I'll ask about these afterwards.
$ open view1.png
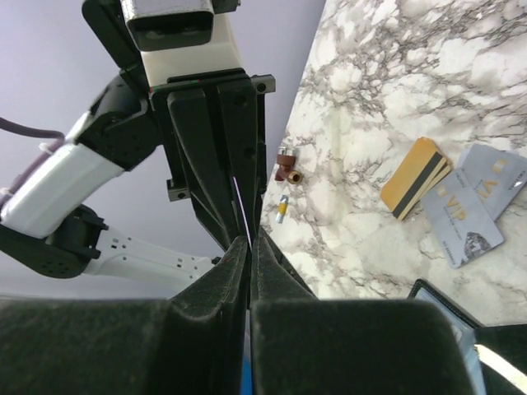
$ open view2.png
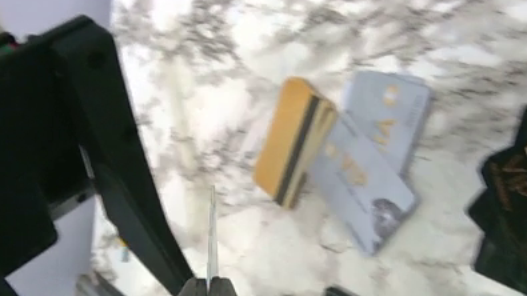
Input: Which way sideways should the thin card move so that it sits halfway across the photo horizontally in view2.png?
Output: Left
